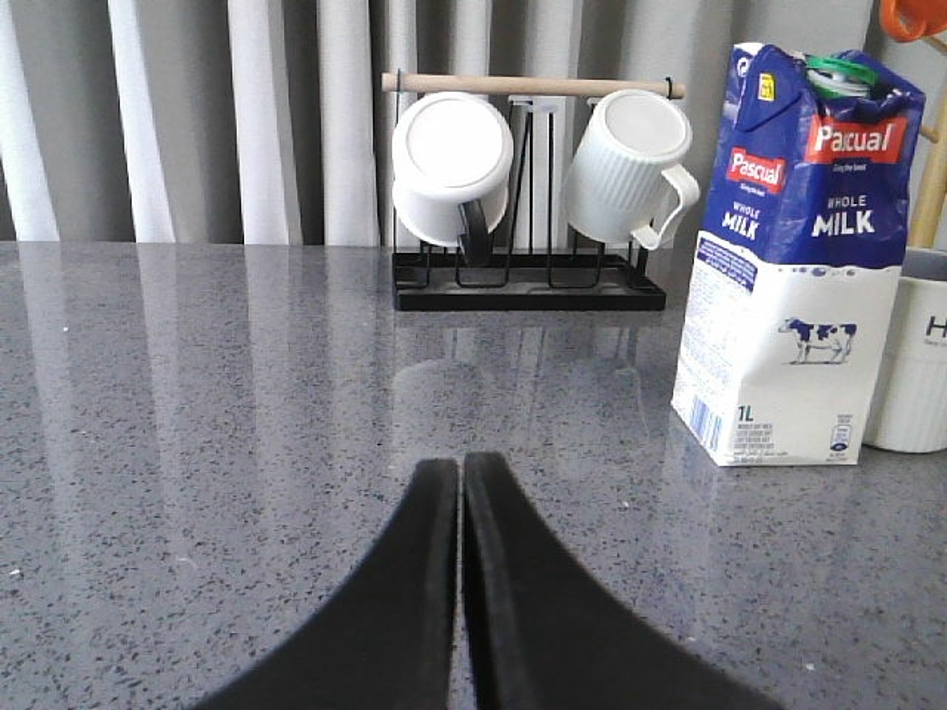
(1) Please estimate the real-world length of the milk, taking its longest visible dimension.
Solution: Roughly 194 millimeters at its longest.
(2) How far off is the milk from whoever took this picture?
Solution: Estimated at 328 millimeters.
